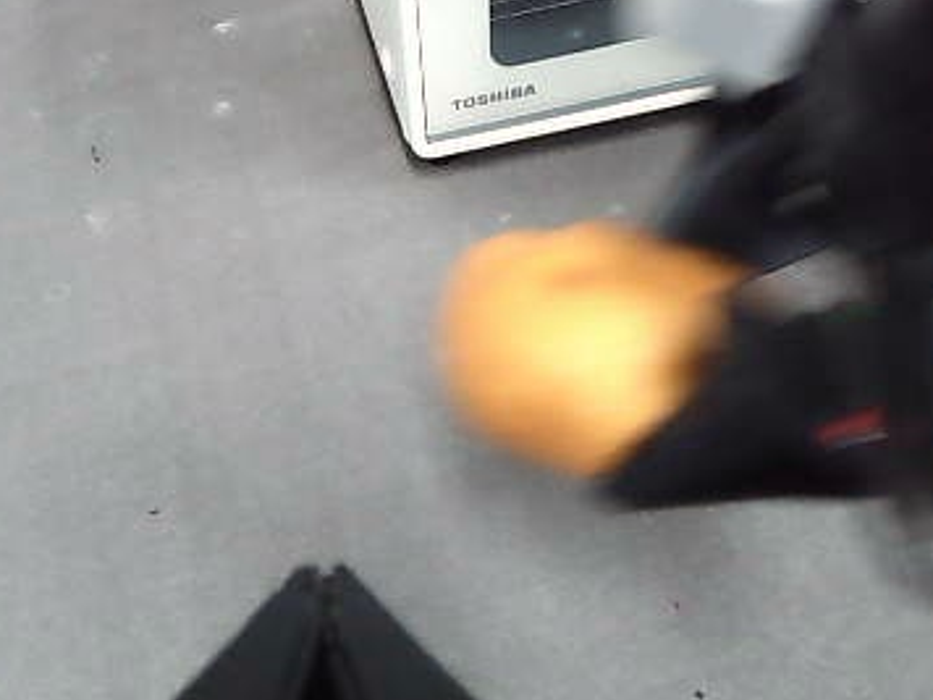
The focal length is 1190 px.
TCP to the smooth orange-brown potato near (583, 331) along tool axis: 20 cm
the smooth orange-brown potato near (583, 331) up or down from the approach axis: down
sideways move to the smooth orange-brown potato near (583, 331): right by 7 cm
